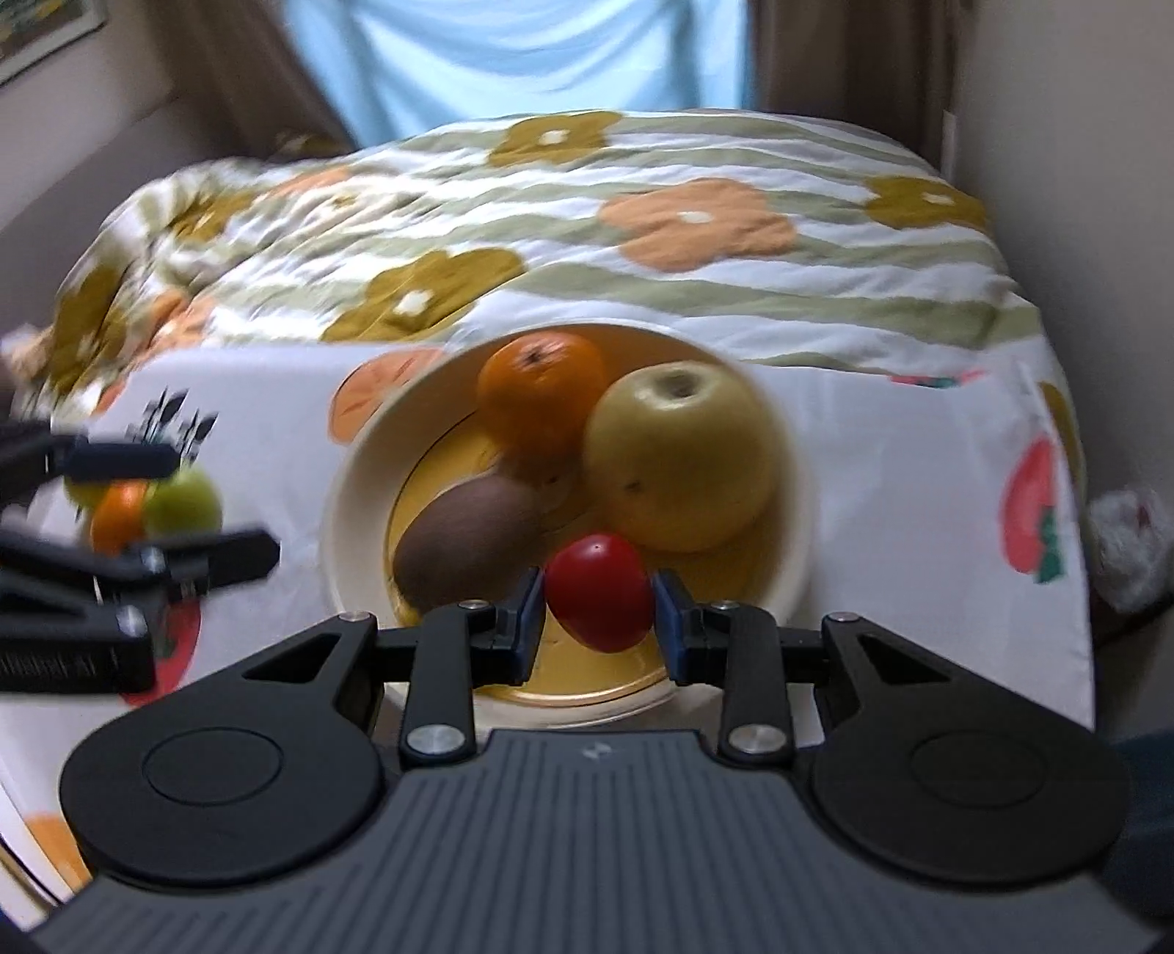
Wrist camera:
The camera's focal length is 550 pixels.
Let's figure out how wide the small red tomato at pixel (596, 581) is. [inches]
~1.0 in
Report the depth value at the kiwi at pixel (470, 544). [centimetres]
~19.0 cm
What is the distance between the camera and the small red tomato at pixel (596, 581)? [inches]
~5.1 in
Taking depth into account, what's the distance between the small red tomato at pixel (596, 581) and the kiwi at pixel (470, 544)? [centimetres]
~7.4 cm
